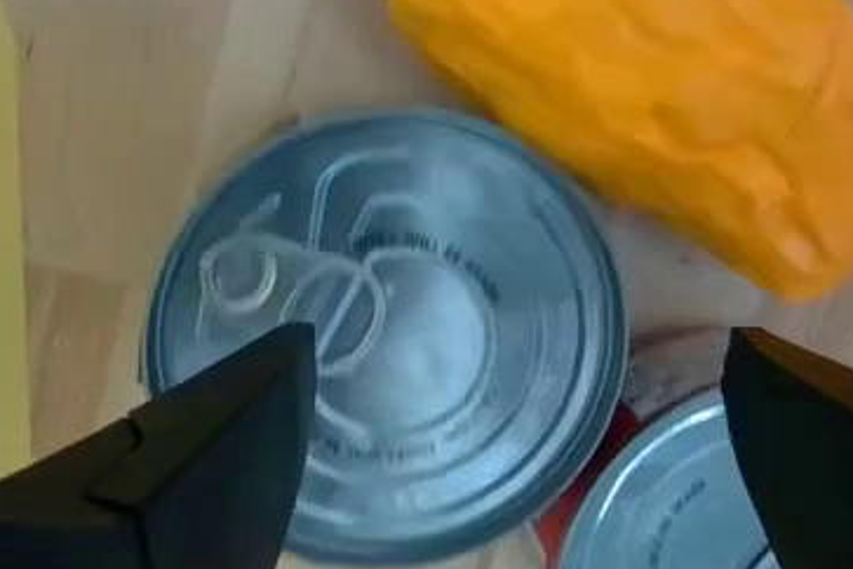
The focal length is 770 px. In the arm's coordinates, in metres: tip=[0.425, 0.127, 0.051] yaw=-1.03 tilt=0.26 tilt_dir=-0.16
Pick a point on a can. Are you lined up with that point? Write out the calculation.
Can: at (377, 330)
Spot straight below the gripper: (474, 298)
Gap right in the picture ≈ -0.018 m
Gap up in the picture ≈ -0.004 m
Picture right, in the arm's axes = (cos(yaw), sin(yaw)) = (cos(-1.03), sin(-1.03)) = (0.515, -0.857)
Picture up, in the arm's axes = (-sin(yaw), cos(yaw)) = (0.857, 0.515)
Move = gap right × picture right + gap up × picture up = -0.018 × (0.515, -0.857) + (-0.004) × (0.857, 0.515) = (-0.013, 0.013) m
New position = tip + move = (0.425, 0.127) + (-0.013, 0.013) = (0.412, 0.140) m
Length of the move = √((-0.013)² + 0.013²) = 0.018 m
Lined up (within 0.02 m)? 0.018 < 0.02, so yes
